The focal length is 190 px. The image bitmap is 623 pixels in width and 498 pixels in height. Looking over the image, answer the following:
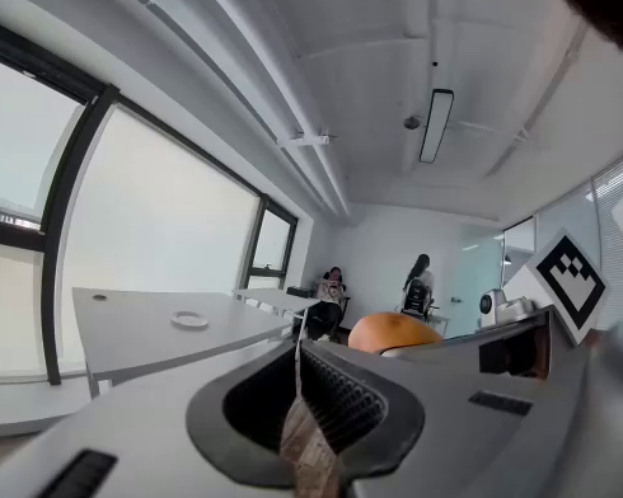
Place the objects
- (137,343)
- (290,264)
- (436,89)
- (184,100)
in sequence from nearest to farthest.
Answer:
1. (137,343)
2. (184,100)
3. (436,89)
4. (290,264)

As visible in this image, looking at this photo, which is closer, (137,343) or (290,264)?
(137,343)

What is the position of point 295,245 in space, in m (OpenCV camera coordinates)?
(-0.221, -0.044, 2.661)

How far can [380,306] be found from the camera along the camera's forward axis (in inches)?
118.33

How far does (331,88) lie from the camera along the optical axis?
1847 millimetres

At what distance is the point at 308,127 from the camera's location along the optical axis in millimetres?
1113

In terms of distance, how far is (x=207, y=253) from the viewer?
1500 millimetres

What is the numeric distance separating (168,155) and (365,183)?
124.49 inches

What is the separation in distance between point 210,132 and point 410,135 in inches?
98.17

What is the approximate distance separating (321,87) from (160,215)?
2.17 meters

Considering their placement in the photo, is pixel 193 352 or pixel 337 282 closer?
pixel 193 352

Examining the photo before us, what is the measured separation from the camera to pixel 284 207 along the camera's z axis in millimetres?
2324

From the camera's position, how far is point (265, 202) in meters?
1.96

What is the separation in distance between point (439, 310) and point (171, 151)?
3.77 meters

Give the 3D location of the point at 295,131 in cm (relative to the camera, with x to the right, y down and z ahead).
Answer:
(-10.6, -85.2, 125.2)

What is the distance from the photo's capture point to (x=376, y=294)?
120.40 inches

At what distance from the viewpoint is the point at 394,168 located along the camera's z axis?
318.9 cm

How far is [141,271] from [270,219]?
57.66 inches

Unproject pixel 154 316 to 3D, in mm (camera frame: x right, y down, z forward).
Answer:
(-564, 251, 548)

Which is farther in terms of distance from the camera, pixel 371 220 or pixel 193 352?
pixel 371 220

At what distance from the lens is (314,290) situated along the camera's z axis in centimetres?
301.2

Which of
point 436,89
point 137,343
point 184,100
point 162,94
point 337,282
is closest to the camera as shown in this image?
point 137,343

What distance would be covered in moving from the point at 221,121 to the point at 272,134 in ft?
1.34
